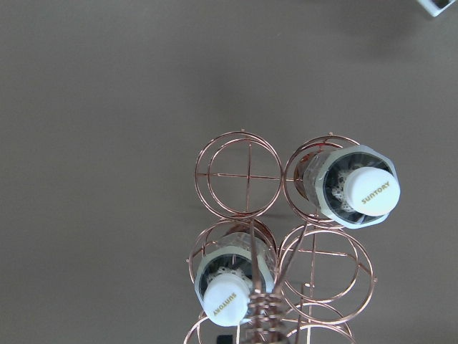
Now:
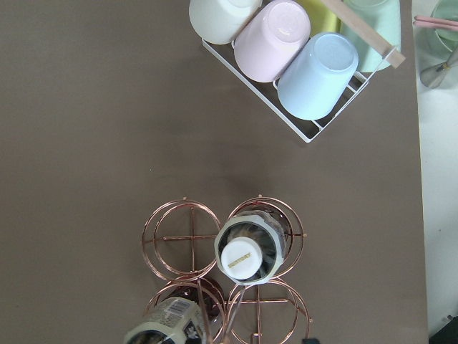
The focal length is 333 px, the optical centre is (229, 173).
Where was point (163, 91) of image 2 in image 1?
out of view
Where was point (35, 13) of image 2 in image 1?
out of view
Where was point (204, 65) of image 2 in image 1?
out of view
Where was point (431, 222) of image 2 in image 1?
out of view
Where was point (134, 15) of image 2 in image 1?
out of view
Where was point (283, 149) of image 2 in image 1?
out of view
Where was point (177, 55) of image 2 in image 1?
out of view
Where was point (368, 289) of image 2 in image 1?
out of view
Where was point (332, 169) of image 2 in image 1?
out of view
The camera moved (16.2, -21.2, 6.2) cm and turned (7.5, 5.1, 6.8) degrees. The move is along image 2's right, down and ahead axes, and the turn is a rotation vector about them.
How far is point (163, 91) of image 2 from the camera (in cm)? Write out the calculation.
Match in image 1: out of view, so can't triangulate
Depth ≈ 50.5 cm
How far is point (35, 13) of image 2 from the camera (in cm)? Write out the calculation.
Match in image 1: out of view, so can't triangulate
Depth ≈ 52.5 cm
